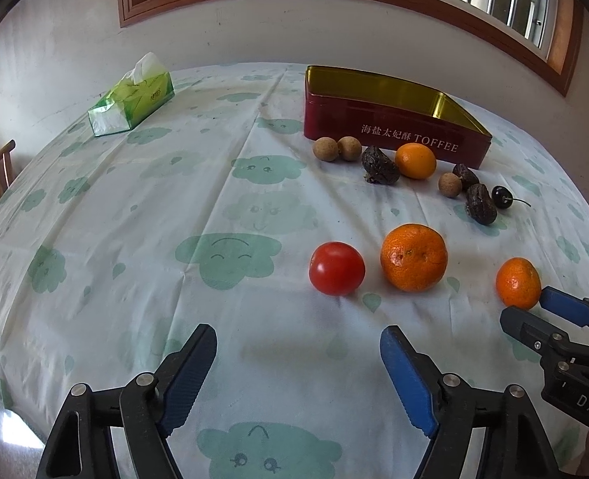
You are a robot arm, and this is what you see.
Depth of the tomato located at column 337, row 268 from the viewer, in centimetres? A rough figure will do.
13 cm
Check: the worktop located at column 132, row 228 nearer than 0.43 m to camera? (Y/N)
Y
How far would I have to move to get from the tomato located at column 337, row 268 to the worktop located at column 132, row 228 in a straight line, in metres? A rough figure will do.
0.16 m
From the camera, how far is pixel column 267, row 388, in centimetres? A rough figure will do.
11 cm
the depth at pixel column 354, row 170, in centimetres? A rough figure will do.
23 cm
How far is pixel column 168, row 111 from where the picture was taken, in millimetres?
327 mm
